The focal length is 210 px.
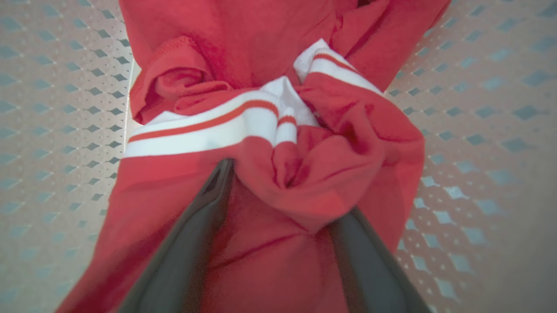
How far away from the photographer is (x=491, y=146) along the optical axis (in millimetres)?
80

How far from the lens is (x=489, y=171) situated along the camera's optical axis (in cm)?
8.0

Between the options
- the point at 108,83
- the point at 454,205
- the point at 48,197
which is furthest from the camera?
the point at 108,83

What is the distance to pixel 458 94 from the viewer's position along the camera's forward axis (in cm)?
9.9

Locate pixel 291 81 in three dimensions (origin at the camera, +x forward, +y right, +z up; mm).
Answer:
(119, 8, 38)

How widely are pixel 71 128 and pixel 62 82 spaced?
0.027 meters

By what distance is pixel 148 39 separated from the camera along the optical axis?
119 mm

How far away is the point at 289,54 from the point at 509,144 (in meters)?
0.101

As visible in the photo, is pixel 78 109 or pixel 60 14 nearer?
pixel 60 14

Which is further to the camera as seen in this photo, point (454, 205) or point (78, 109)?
point (78, 109)

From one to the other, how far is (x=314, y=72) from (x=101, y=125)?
0.477ft

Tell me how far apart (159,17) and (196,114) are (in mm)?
54

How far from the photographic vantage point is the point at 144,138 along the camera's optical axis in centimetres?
12.0

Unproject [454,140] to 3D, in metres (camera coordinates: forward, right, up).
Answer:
(0.097, 0.083, 0.005)

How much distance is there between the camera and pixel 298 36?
10.9 cm

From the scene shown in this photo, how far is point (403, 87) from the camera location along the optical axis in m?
0.138

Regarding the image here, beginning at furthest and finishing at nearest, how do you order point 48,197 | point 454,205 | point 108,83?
point 108,83 → point 48,197 → point 454,205

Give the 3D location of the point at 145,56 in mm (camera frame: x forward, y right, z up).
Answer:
(127, -80, 57)

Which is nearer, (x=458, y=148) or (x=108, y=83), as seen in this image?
(x=458, y=148)

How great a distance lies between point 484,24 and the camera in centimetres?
9.0

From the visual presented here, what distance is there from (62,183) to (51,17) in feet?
0.297

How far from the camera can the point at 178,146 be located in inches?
4.51

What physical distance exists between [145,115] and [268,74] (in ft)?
0.279
